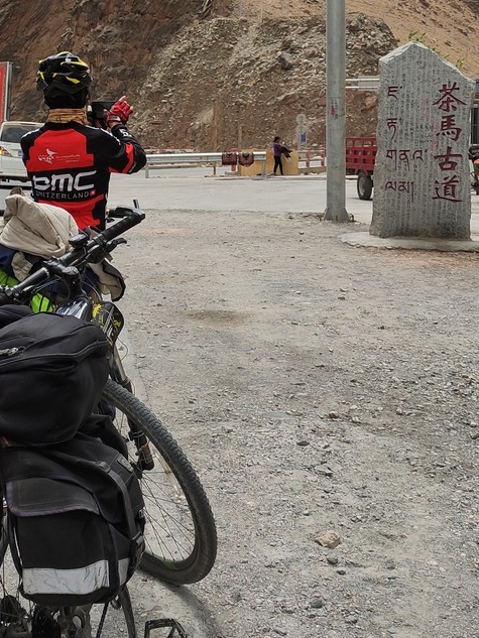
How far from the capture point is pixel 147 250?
10.8 metres

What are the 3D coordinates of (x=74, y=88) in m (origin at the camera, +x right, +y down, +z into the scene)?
(-0.65, -0.91, 3.55)

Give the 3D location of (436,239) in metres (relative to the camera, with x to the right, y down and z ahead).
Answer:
(2.36, -0.98, 11.32)

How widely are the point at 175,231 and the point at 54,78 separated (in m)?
9.25

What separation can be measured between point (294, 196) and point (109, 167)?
51.6 ft

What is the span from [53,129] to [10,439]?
2018mm

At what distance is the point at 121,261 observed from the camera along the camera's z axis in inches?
394

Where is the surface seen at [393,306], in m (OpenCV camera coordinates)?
(1.23, -0.12, 7.61)

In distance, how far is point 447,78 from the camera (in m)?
11.2

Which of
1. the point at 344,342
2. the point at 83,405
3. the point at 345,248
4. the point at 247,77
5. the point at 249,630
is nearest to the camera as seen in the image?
the point at 83,405

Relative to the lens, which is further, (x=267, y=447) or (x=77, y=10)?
(x=77, y=10)

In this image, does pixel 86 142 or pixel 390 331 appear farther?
pixel 390 331

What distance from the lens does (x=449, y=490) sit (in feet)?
13.0

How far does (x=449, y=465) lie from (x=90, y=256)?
2029mm

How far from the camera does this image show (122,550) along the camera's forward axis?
2.03 meters

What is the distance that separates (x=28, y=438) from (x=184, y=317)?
203 inches

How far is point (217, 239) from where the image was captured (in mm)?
11873

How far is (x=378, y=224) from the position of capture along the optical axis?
38.4ft

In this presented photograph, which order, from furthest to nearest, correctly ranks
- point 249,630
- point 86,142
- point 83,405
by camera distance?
point 86,142, point 249,630, point 83,405

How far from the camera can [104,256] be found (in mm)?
3235

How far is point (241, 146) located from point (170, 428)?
1502 inches

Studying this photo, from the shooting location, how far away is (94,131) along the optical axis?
12.1 feet
